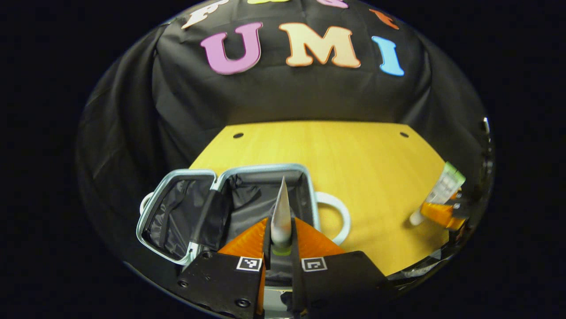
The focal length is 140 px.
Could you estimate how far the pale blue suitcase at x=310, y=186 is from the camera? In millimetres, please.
274 mm.
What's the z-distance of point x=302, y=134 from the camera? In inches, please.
22.9 in.
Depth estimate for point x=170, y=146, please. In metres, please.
0.687 m.
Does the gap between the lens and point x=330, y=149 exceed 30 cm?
Yep.
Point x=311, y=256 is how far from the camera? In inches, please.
2.8 in.
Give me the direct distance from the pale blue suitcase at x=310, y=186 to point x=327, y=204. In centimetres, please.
6.1 cm.
